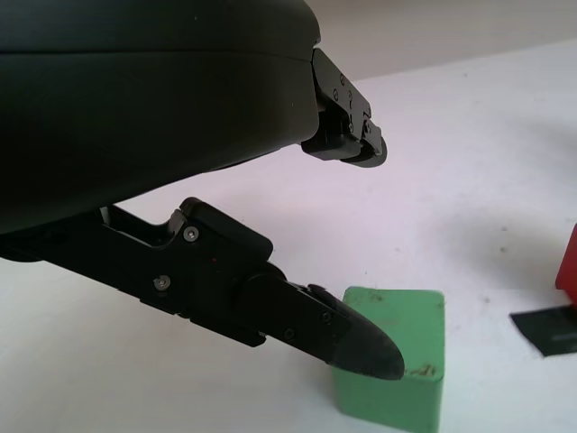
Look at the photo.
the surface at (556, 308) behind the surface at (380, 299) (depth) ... 2.6 cm.
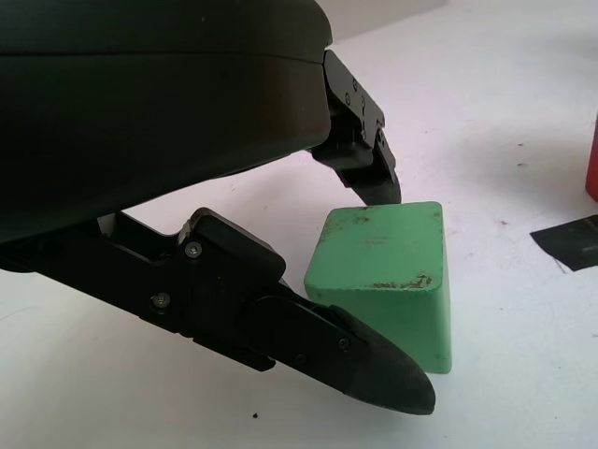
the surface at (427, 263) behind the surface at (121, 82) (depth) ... 6.7 cm.
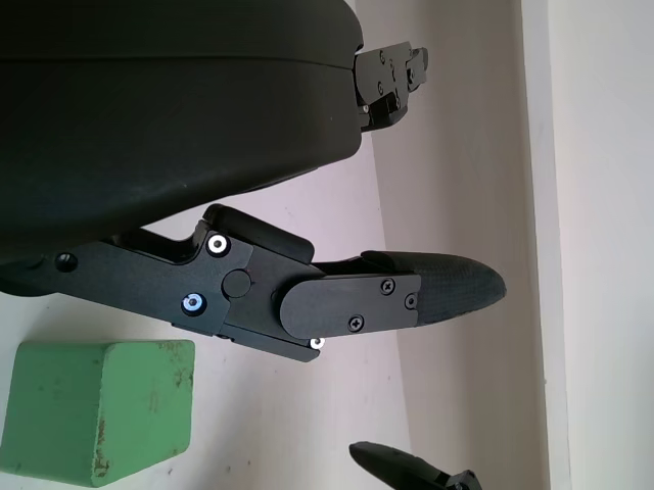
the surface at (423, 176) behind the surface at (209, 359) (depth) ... 27.6 cm.
